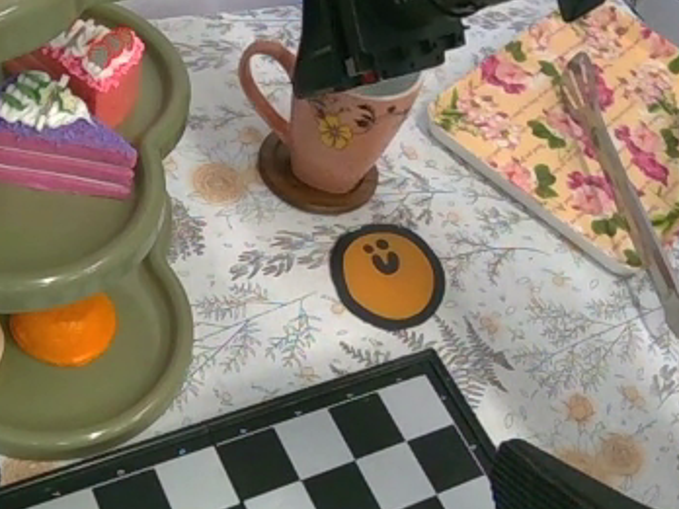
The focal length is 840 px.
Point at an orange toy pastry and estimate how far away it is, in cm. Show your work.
Location: (63, 336)
Opposite edges: (20, 347), (115, 324)
Apparent span = √((115 − 20)² + (347 − 324)²) = 98 px
Physical span ≈ 5.6 cm
Distance from the camera = focal length × physical span ÷ apparent span = 840 × 5.6 ÷ 98 = 48.0 cm
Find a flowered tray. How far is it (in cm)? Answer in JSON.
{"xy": [500, 119], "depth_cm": 69.1}
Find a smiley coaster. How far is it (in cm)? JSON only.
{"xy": [385, 266], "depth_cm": 58.4}
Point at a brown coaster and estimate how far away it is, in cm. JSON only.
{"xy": [326, 203], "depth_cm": 59.8}
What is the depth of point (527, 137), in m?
0.686
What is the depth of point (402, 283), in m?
0.579
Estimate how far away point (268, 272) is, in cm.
56.3
